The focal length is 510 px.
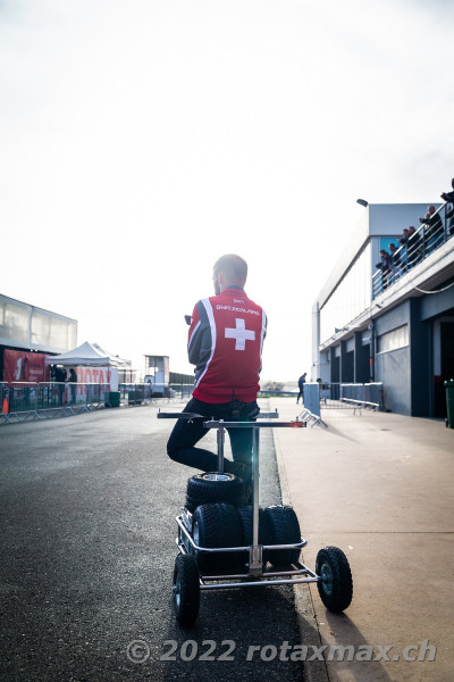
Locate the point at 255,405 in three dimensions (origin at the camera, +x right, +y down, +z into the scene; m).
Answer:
(0.19, 0.41, 3.30)

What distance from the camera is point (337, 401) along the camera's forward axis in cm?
3516

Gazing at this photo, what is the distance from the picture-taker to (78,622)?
8.49ft

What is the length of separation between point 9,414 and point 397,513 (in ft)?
50.8

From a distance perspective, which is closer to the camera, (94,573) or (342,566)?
(342,566)

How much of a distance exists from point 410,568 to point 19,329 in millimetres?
30570

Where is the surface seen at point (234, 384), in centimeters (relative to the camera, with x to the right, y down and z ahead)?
(4, 27, 311)

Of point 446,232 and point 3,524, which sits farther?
point 446,232

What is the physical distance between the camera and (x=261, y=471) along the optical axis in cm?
759

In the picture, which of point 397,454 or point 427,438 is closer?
point 397,454

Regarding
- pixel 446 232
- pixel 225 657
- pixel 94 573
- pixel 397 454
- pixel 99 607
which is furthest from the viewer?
pixel 446 232

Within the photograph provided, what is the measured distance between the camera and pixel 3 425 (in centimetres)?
1526

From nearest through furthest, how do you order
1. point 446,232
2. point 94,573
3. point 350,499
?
point 94,573, point 350,499, point 446,232

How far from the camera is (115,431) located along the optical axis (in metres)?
13.2

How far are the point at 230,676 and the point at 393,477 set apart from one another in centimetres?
494

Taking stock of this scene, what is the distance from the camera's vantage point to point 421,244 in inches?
682

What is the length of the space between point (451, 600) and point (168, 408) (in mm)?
21365

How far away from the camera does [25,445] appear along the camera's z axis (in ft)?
34.2

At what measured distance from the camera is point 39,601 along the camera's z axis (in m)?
2.83

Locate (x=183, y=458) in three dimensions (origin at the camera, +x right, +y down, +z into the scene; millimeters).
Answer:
(-284, 764, 3326)

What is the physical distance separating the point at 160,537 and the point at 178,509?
888 millimetres

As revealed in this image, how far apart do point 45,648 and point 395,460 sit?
669 cm

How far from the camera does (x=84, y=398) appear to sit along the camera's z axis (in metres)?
23.0
